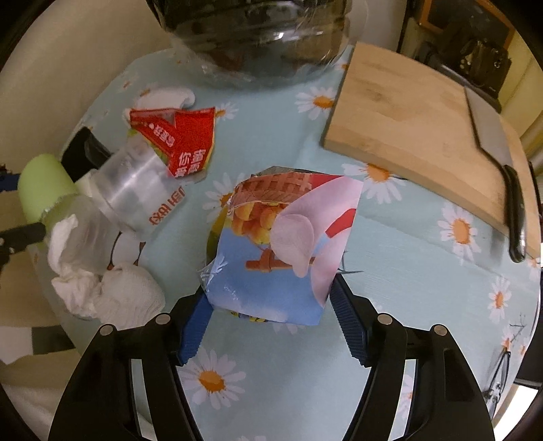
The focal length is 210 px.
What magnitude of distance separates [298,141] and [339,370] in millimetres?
197

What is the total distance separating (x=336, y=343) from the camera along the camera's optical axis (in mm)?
130

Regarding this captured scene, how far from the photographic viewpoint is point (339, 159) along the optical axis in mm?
172

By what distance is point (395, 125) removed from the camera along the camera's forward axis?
15.8 cm

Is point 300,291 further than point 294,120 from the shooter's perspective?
No

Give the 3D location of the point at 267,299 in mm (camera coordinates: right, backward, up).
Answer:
(-2, -98, -36)

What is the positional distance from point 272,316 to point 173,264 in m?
0.106

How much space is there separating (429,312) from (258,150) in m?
0.209

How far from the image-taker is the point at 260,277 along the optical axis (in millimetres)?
96

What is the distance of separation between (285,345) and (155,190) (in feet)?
0.483

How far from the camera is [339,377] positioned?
121mm

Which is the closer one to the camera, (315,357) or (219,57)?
(315,357)

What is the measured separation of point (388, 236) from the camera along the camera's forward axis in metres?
0.147

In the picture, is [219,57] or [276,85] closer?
[219,57]

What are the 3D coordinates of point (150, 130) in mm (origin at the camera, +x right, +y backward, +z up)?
(-129, -180, 101)

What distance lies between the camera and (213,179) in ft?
0.597

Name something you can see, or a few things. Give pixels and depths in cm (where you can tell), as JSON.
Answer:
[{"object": "clear plastic cup", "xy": [132, 193]}, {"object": "cleaver", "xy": [495, 159]}, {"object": "black-lined glass bowl", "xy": [257, 44]}, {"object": "red snack wrapper", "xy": [183, 142], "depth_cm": 18.3}, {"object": "wooden cutting board", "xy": [413, 129], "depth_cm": 15.5}]

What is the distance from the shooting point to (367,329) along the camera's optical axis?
6.6cm
